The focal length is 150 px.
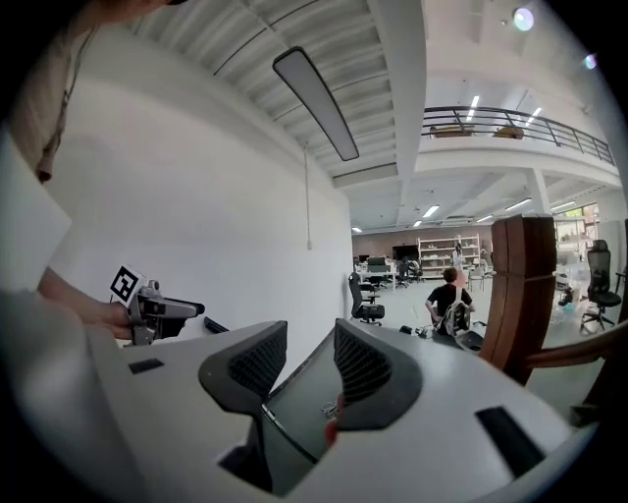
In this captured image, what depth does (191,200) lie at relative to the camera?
618mm

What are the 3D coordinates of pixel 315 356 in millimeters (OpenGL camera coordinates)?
(15, -1269, -1542)

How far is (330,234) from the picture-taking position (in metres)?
2.236

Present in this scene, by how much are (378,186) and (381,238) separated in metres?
3.428

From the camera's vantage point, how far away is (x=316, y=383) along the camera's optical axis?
1.101 meters

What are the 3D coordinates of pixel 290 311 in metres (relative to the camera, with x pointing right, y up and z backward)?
(-0.213, -0.570, -1.286)

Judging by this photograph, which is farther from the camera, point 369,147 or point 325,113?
point 369,147

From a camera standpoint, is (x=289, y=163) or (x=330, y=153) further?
(x=330, y=153)

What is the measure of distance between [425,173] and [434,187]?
134.7 cm

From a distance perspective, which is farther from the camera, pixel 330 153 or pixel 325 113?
pixel 330 153

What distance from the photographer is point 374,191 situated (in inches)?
123.36

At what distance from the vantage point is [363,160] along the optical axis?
2019 mm

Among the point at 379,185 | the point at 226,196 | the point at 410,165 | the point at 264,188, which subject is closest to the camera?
the point at 226,196

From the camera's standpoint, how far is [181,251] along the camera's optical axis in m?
0.568

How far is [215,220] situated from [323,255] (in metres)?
1.424

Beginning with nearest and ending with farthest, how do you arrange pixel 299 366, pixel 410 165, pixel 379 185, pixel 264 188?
pixel 264 188
pixel 299 366
pixel 410 165
pixel 379 185

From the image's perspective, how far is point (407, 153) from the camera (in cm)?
147.4

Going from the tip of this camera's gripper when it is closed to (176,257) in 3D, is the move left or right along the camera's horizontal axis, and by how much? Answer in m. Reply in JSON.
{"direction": "left", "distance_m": 0.640}

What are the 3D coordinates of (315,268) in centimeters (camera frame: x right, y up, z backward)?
(1.5, -22.7, -174.3)

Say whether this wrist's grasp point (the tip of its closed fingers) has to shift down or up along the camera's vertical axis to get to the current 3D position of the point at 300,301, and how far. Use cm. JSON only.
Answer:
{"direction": "down", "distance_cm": 46.2}

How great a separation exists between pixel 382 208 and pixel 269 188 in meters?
4.165

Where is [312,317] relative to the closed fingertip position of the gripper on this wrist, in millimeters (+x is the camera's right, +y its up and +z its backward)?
(-13, -731, -1505)

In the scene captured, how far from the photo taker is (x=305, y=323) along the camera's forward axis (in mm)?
1475

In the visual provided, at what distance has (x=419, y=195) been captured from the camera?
10.411 feet

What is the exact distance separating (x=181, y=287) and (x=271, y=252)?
67.0cm

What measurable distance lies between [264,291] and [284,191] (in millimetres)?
901

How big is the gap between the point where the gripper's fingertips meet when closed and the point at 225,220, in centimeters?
89.4
